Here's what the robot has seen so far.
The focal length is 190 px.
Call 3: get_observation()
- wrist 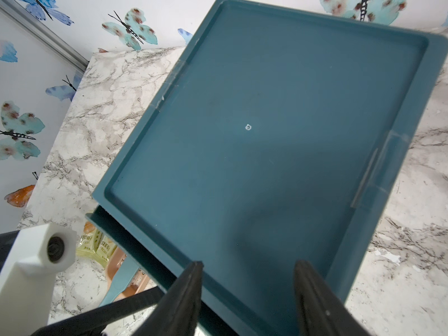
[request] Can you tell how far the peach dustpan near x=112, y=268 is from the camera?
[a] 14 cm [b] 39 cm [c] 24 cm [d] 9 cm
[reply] b
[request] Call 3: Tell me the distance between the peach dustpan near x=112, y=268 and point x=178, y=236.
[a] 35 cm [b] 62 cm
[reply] a
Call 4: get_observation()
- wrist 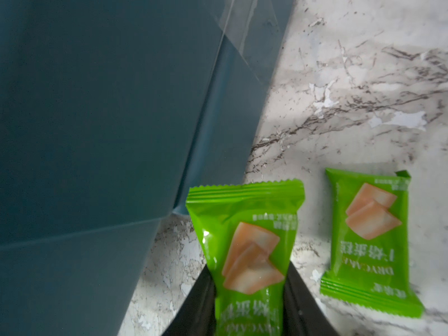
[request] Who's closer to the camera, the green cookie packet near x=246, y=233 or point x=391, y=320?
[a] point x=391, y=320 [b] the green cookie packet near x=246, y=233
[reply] b
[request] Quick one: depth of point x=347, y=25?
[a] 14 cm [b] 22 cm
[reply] a
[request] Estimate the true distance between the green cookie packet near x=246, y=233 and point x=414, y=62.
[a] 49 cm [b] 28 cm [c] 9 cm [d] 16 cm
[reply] d
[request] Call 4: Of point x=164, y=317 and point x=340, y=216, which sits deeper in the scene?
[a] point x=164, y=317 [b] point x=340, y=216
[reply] a
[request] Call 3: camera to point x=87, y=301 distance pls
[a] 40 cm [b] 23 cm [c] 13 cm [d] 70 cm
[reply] a
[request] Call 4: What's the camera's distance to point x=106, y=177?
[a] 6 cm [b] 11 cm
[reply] a
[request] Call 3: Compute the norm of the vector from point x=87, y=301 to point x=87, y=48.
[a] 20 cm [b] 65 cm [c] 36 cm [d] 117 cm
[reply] b
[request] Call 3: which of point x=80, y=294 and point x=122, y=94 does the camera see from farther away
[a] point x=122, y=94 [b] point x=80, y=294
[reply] a
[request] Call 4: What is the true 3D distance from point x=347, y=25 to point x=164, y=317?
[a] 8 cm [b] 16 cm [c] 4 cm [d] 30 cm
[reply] d
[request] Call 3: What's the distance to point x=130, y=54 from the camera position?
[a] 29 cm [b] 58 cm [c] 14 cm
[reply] b
